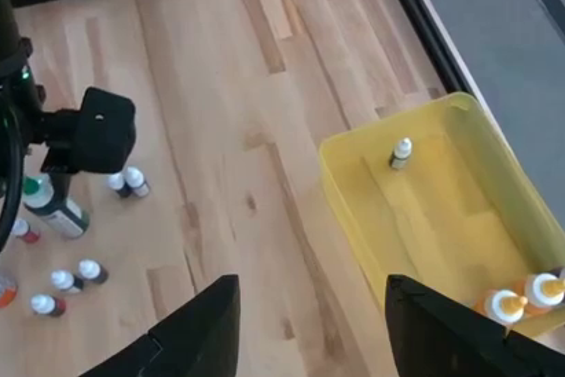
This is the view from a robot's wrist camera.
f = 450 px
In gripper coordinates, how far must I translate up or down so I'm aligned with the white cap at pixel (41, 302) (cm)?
Down: 16.5 cm.
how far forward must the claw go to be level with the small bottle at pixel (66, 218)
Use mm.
About 325 mm.
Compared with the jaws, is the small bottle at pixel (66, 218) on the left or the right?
Left.
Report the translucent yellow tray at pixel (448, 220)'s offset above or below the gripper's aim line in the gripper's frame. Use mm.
Down: 119 mm.
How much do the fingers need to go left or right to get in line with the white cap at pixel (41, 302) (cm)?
Left: 23.7 cm.
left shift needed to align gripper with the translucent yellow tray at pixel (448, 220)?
Nope.
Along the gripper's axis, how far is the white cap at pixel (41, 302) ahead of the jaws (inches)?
About 10.8 in.
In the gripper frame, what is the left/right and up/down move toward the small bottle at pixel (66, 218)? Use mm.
Left: 225 mm, then down: 98 mm.
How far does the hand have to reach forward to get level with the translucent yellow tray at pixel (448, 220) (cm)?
About 37.5 cm.
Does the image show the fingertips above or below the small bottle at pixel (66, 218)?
Below.
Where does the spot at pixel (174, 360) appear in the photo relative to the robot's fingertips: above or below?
Below.
